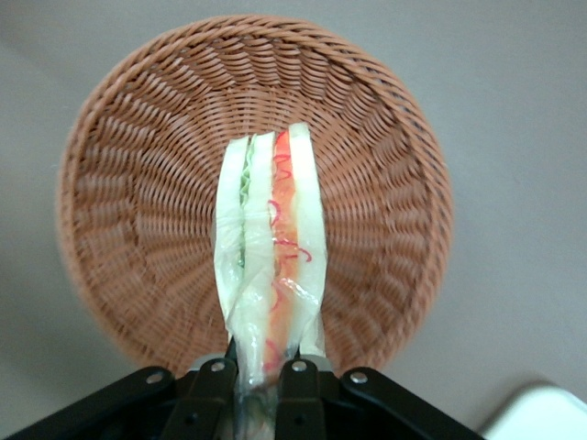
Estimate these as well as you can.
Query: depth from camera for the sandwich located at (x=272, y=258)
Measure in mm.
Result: 154
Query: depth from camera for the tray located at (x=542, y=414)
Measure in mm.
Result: 328
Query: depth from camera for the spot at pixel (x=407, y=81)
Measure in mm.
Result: 290
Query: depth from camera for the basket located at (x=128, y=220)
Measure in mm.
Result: 309
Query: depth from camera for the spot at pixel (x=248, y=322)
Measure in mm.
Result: 140
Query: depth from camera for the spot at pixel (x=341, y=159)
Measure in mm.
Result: 286
